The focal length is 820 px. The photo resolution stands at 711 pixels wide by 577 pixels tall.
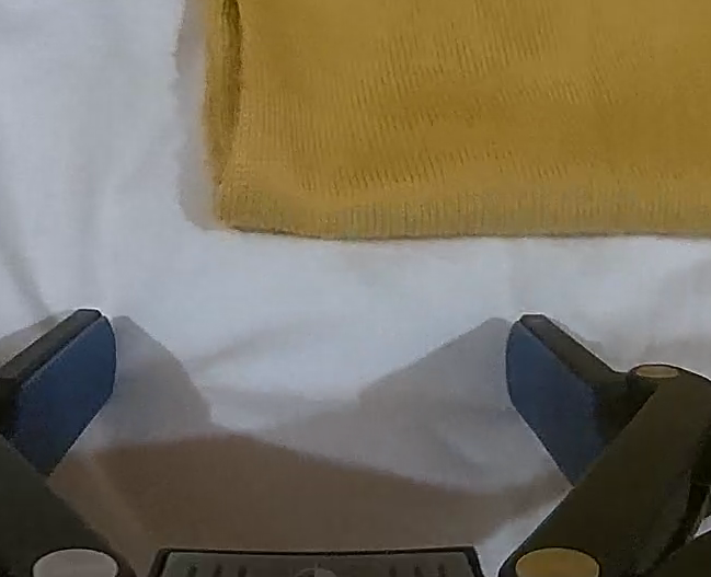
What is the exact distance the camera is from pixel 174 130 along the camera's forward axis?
0.501 feet

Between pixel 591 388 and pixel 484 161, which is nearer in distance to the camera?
pixel 591 388

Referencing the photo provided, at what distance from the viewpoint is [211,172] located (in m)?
0.15

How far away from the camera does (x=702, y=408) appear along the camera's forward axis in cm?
9.3

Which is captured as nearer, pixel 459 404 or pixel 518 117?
pixel 459 404

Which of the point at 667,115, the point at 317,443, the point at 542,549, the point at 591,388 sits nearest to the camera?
the point at 542,549

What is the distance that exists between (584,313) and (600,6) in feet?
0.26

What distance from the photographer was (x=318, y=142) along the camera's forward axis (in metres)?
0.15

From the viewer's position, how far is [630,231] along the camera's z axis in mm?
158

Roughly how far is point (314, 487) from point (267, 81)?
0.261 feet

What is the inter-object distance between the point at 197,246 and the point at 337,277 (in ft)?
0.08

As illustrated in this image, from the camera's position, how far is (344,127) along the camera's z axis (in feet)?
0.51

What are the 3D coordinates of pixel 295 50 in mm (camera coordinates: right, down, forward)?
(-12, -48, 162)

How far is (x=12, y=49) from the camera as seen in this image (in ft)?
0.51

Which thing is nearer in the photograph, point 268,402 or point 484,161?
point 268,402

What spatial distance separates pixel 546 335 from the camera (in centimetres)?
12.7

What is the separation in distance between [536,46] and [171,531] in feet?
0.41

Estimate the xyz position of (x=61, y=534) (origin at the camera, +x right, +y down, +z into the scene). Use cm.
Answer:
(-2.6, 2.3, 6.9)

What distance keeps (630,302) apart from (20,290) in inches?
4.35

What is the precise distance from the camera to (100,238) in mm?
140

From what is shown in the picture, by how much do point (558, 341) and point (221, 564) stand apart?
73 millimetres

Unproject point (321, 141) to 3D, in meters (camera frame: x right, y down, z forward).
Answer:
(-0.006, -0.028, 0.153)

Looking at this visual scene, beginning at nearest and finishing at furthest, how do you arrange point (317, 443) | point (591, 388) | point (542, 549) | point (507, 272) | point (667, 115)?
point (542, 549) → point (591, 388) → point (317, 443) → point (507, 272) → point (667, 115)
